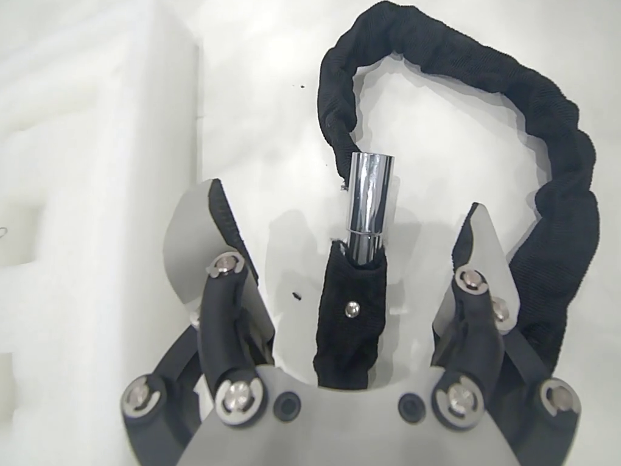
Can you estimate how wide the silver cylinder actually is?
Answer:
0.015 metres
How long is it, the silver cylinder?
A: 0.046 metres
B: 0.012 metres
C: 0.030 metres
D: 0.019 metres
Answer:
A
